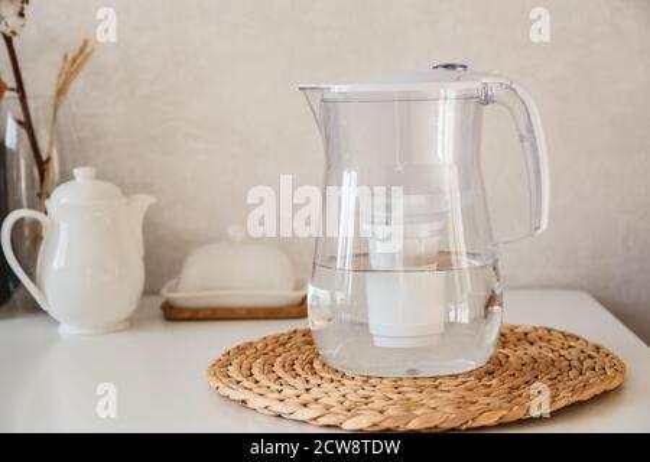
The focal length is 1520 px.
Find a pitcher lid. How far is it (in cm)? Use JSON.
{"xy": [413, 83], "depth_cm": 136.6}
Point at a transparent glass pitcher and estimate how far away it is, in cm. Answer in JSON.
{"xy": [413, 221], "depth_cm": 138.3}
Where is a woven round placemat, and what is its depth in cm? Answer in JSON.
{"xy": [416, 400], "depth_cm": 132.2}
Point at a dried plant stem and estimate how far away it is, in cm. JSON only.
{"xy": [58, 103], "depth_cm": 176.6}
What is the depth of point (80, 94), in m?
1.855
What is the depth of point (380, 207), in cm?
139.3
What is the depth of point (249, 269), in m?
1.745
